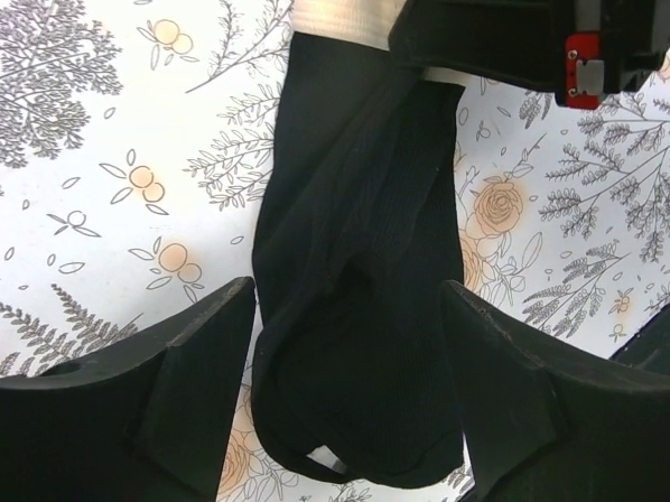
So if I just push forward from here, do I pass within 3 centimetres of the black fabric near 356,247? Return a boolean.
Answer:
True
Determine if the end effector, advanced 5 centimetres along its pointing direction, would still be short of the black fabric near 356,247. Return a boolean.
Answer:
False
